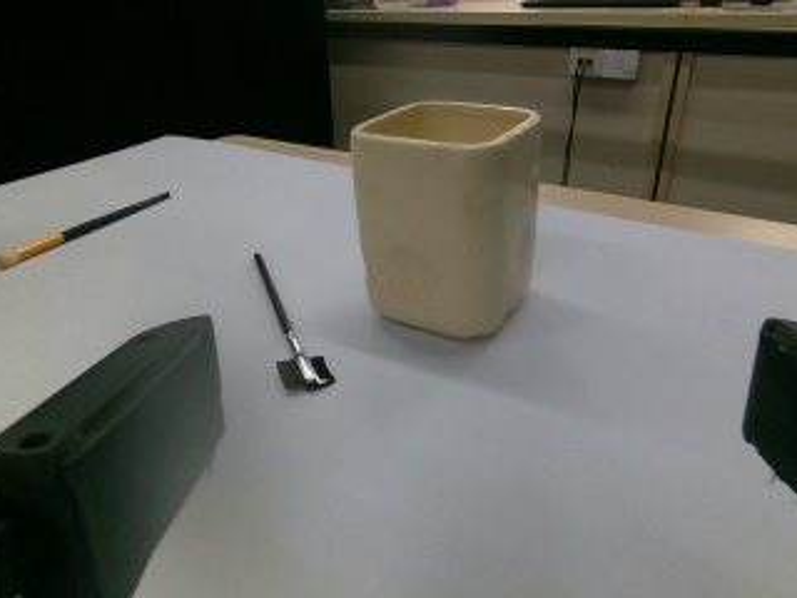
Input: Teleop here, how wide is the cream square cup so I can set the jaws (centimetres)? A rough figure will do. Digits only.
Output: 10
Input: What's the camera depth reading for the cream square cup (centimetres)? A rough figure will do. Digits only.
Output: 25
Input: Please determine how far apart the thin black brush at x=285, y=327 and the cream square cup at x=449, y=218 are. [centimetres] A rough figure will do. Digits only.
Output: 12
